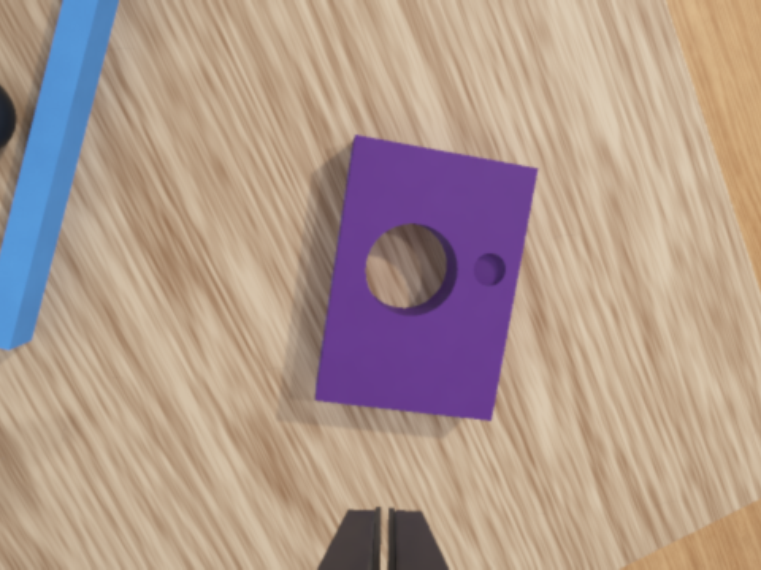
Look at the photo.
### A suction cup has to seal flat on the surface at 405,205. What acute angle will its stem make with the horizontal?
Around 90 degrees.

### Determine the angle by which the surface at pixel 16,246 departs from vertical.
Around 90 degrees.

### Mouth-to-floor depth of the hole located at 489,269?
Around 6 mm.

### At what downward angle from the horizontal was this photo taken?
Around 81 degrees.

